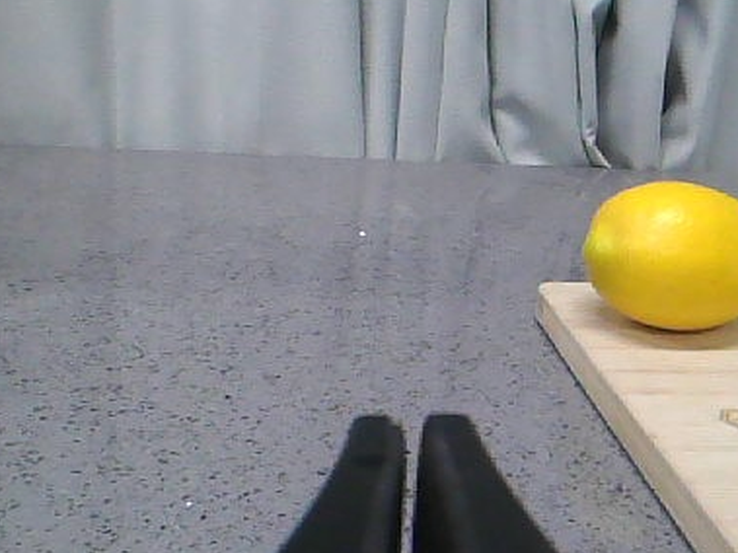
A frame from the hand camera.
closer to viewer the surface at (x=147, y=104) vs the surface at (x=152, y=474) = The surface at (x=152, y=474)
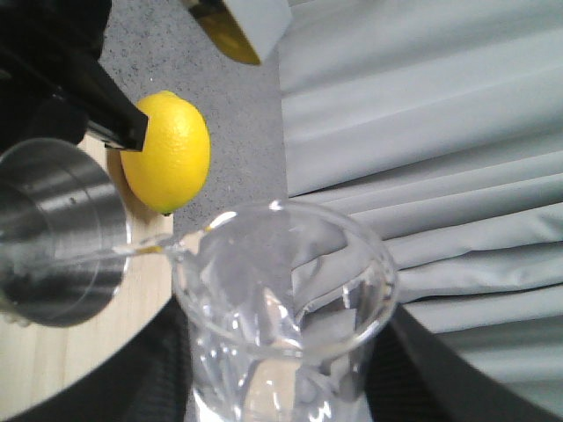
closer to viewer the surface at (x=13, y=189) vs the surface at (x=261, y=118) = The surface at (x=13, y=189)
